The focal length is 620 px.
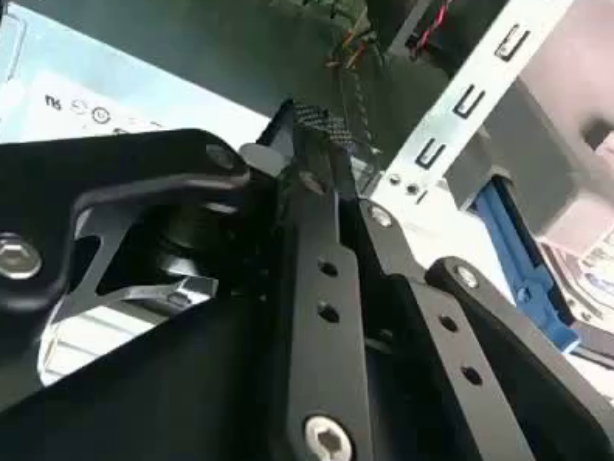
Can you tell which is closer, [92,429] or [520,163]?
[92,429]

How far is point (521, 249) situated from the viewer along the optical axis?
12.75 inches

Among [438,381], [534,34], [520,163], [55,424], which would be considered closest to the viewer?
[55,424]

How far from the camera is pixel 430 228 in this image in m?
0.45

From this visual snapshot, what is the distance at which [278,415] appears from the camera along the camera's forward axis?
0.215 ft

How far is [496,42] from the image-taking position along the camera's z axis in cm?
18.4

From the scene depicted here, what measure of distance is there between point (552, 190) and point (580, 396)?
18.2 cm

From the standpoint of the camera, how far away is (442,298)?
10.4cm

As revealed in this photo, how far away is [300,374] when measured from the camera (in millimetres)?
72

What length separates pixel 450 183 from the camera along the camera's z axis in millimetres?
399

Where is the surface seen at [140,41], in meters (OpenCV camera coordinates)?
(-0.059, -0.067, 0.211)

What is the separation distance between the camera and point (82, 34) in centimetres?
19.6

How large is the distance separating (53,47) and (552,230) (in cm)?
20.7

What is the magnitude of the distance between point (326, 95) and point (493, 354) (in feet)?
0.54

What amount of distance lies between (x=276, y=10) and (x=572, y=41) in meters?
0.17

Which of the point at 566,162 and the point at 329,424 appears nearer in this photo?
the point at 329,424

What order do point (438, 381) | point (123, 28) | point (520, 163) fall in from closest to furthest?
point (438, 381)
point (123, 28)
point (520, 163)

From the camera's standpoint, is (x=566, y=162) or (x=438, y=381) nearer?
(x=438, y=381)

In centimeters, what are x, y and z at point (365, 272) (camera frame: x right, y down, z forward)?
(1.0, 0.7, 11.4)

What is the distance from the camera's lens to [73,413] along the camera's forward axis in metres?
0.06

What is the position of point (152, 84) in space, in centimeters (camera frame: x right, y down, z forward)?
(-5.3, -5.0, 20.7)

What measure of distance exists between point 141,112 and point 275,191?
0.11m
